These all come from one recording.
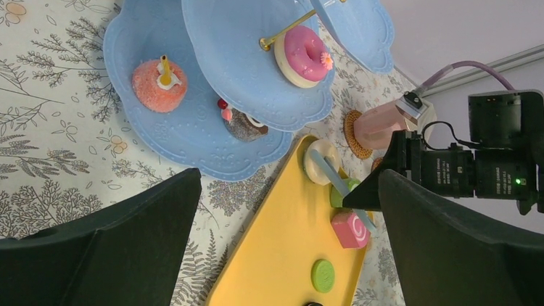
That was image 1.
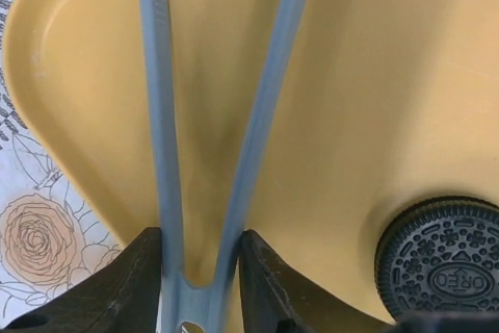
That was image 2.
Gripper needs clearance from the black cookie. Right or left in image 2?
Left
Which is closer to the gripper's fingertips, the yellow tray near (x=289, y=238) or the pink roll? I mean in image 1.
The yellow tray
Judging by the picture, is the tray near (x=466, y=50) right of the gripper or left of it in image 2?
Right
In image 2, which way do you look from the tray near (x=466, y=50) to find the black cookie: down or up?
Down
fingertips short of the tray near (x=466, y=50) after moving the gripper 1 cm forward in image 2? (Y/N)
Y
